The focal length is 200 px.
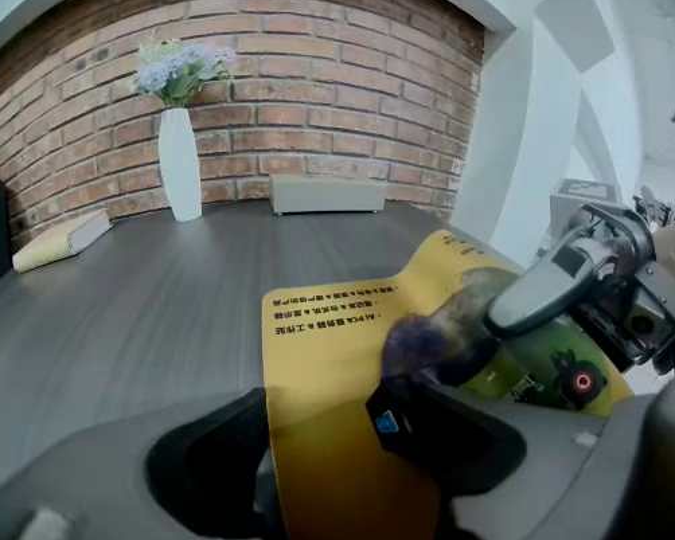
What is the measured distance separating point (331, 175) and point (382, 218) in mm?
200

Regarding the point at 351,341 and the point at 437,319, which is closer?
the point at 351,341

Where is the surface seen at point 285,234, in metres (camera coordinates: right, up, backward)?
(-0.078, 0.055, -0.302)

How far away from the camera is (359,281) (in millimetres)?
207

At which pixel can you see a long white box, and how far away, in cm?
(327, 194), 39.4 cm

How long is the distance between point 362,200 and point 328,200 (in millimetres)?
76

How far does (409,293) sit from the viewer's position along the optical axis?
194mm

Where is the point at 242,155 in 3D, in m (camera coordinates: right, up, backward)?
(-0.224, 0.279, -0.432)

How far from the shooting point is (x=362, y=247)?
281mm

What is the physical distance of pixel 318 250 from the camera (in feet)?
0.862

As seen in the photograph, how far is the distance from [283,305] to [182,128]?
383mm

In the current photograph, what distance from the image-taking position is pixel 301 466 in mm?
69

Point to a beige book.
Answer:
(62,238)

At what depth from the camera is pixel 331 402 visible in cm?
9.9

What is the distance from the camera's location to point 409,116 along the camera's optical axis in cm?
49.0

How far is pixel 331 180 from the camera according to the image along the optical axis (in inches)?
15.20

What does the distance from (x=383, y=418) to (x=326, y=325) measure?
0.077 m

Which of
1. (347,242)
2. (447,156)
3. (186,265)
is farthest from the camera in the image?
(447,156)

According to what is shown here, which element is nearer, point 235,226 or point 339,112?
point 235,226
